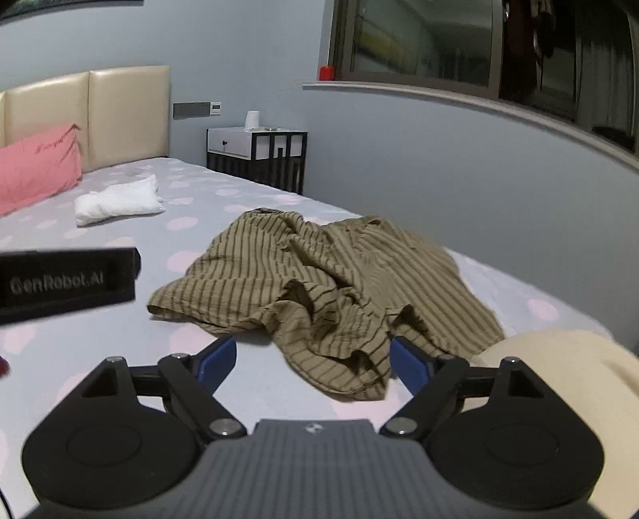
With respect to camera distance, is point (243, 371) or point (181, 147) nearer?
point (243, 371)

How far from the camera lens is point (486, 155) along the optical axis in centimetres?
98.9

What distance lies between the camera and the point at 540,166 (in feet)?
2.783

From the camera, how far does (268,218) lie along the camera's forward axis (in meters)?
0.524

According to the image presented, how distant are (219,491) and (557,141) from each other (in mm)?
1279

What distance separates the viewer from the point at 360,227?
572 millimetres

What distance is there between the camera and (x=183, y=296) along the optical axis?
12.68 inches

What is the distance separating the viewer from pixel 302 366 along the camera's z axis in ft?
0.907

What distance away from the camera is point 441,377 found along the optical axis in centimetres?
7.9

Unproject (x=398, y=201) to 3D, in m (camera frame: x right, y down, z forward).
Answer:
(0.378, -0.328, 1.338)

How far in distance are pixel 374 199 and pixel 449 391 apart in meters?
1.424

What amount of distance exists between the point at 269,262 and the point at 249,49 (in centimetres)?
169.6

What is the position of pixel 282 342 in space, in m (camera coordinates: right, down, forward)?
(-0.036, 0.073, 0.296)

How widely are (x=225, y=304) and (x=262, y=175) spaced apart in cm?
129.7

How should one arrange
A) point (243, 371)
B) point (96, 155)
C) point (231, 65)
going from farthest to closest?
point (231, 65) > point (96, 155) > point (243, 371)

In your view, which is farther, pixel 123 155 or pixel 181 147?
pixel 181 147

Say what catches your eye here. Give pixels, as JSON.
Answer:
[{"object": "cream fabric mass", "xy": [568, 383]}]

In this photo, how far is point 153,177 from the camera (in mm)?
819
